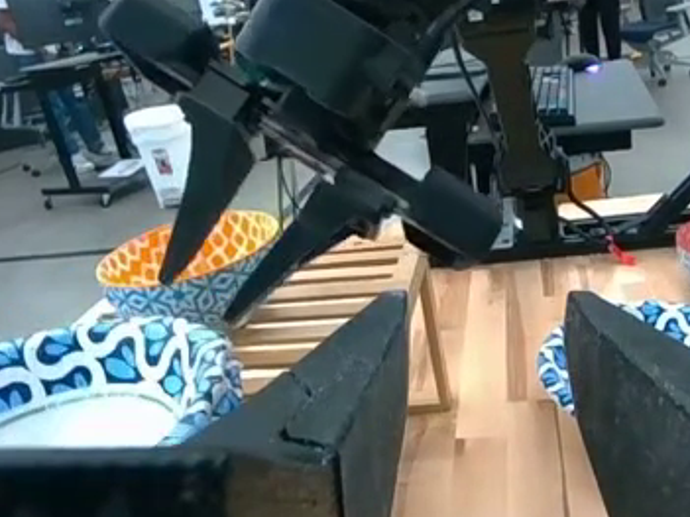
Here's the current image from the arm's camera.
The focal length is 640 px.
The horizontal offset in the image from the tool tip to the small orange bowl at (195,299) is 5.9 inches left.
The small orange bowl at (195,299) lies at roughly 14.8 inches from the camera.
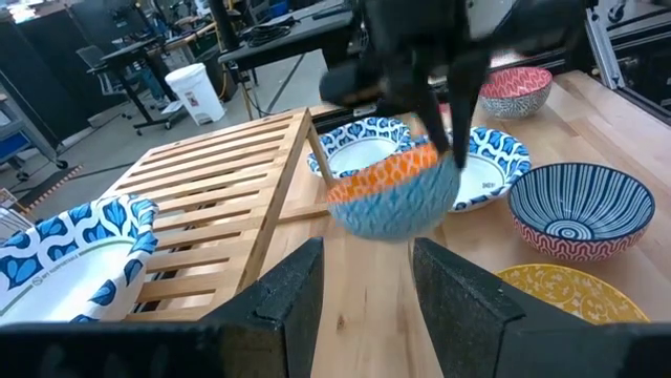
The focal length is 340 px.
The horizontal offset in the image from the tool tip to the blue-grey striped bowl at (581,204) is 10.1 inches right.
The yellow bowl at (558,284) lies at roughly 11.0 inches from the camera.
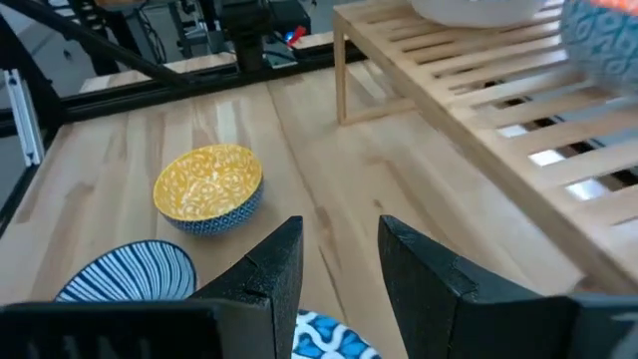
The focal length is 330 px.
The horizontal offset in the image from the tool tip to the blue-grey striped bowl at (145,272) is 6.7 inches left.
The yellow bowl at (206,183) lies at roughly 16.0 inches from the camera.
